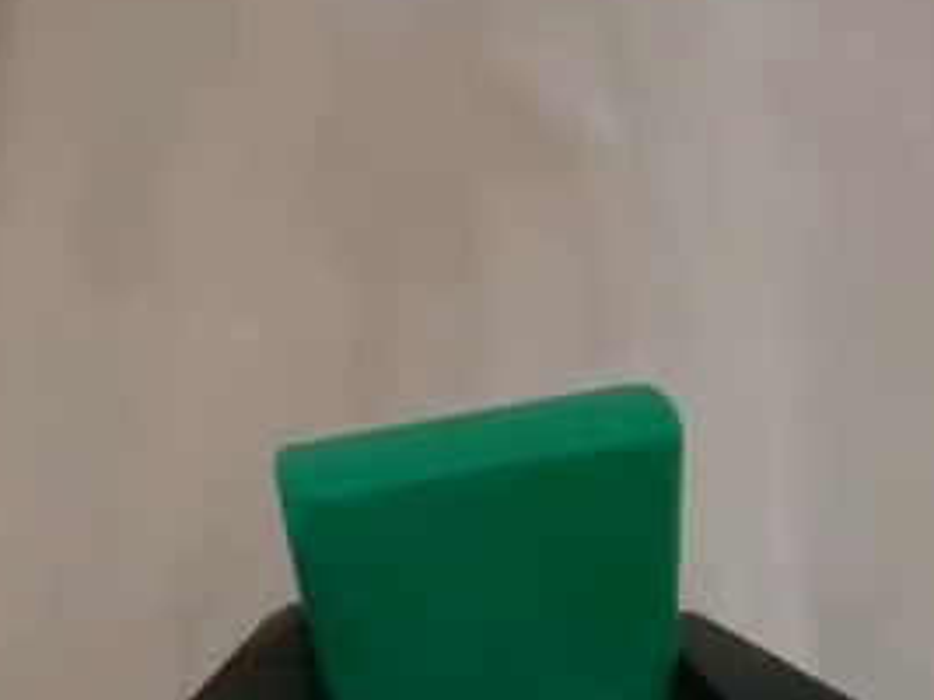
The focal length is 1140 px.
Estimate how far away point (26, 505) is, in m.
0.186
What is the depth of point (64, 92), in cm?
21.1
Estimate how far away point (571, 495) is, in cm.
8.6
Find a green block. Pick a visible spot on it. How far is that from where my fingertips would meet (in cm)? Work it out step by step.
Where the fingertips would meet: pixel (484, 668), depth: about 10.9 cm
Green block: pixel (484, 523), depth: about 8.6 cm
Ahead = object depth - fingertip depth = 8.6 - 10.9 = -2.3 cm
Right of the fingertips: about -0.2 cm
Down from the fingertips: about -1.5 cm
Total distance = sqrt(ahead^2 + right^2 + down^2) = sqrt((-2.3)^2 + (-0.2)^2 + (-1.5)^2) = 2.8 cm
